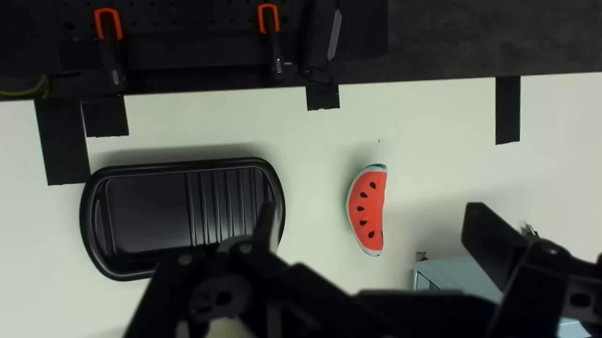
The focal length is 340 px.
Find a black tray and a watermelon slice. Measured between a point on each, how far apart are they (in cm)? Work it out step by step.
Black tray: at (160, 208), depth ~ 46.9 cm
Watermelon slice: at (367, 190), depth ~ 49.5 cm
Gap across the image ~ 28.7 cm
Depth gap = 49.5 - 46.9 = 2.6 cm
Total distance = sqrt(gap across the image**2 + depth gap**2) = sqrt(28.7**2 + 2.6**2) = 28.8 cm
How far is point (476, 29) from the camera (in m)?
1.31
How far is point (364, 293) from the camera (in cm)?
10.0
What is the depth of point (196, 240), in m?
0.49
